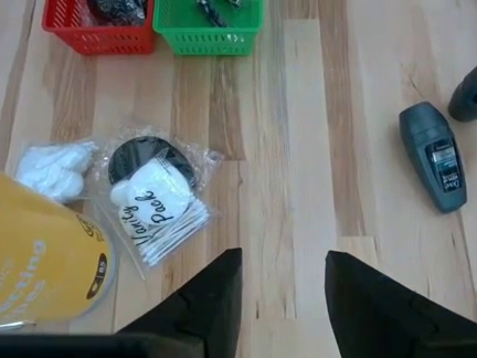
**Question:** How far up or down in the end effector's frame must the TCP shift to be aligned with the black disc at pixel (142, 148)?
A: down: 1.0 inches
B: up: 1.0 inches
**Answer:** A: down: 1.0 inches

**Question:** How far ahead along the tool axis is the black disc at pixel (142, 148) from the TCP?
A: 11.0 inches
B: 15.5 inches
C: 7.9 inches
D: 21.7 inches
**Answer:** A: 11.0 inches

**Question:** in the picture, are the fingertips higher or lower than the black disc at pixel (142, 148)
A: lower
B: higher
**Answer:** A: lower

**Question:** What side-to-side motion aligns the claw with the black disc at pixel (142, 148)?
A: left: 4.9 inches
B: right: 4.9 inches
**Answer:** A: left: 4.9 inches

